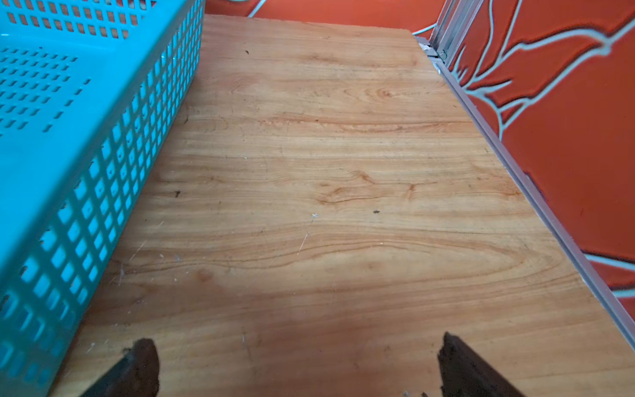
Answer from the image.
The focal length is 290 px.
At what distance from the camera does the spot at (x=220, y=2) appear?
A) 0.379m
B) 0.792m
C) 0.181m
A)

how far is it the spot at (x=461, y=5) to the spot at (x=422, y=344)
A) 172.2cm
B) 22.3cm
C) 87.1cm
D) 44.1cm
D)

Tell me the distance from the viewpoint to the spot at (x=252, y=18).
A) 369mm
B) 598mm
A)

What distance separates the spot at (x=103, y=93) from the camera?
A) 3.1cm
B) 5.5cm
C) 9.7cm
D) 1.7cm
C)

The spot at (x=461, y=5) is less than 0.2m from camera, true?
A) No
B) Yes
A)

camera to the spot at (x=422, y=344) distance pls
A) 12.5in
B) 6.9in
B)

